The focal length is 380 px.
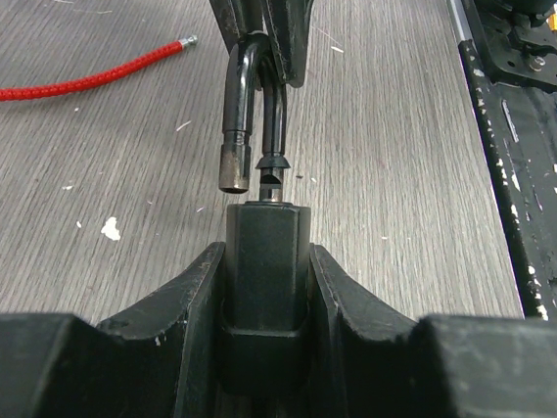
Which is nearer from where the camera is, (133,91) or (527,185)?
(133,91)

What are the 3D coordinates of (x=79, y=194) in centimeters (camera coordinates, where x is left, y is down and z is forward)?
(8.4, -0.6, 15.9)

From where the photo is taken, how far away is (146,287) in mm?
147

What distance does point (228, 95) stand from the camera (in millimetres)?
106

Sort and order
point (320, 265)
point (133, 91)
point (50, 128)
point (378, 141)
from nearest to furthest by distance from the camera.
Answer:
point (320, 265), point (50, 128), point (133, 91), point (378, 141)

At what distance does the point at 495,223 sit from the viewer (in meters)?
0.208

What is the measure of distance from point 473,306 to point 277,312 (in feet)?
0.407

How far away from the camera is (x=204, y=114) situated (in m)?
0.198

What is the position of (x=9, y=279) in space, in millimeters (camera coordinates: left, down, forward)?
(98, 26, 136)

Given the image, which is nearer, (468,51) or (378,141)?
(378,141)

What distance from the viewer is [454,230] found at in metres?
0.198

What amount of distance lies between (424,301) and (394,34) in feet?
0.653

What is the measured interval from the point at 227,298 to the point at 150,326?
0.030 meters

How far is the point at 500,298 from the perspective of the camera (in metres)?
0.184

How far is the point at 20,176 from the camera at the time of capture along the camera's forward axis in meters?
0.157

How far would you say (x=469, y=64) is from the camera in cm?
28.2

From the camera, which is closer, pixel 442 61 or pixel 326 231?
pixel 326 231

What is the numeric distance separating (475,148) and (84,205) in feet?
0.716

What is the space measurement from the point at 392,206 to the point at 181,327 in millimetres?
145

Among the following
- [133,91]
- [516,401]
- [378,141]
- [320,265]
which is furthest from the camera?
[378,141]

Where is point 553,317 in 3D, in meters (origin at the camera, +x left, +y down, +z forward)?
(-0.132, 0.052, 0.185)

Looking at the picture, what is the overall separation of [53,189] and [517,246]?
22.8cm

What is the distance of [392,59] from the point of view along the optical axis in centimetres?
26.2
